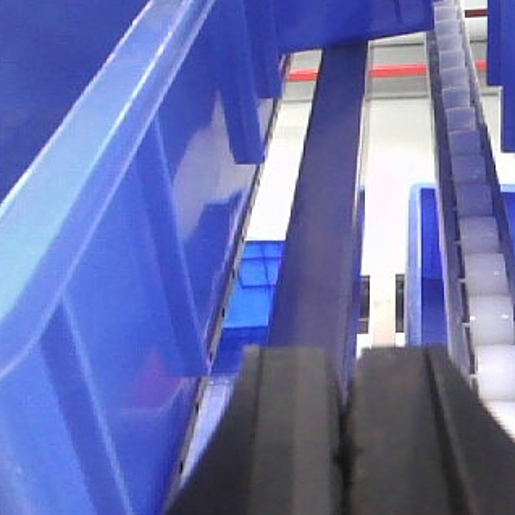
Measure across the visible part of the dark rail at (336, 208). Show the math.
Actual size: about 4.1 cm
Endpoints: (293, 206), (360, 210)
Apparent size = sqrt((360 - 293)^2 + (210 - 206)^2) = 67 px
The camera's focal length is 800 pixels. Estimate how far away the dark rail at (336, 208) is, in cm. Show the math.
Distance from the camera = focal length * actual size / apparent size = 800 * 4.1 / 67 = 49.0 cm
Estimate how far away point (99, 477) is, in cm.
24.1
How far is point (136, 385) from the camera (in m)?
0.279
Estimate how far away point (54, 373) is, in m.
0.213
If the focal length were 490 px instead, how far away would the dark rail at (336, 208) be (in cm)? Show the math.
Distance from the camera = focal length * actual size / apparent size = 490 * 4.1 / 67 = 30.0 cm
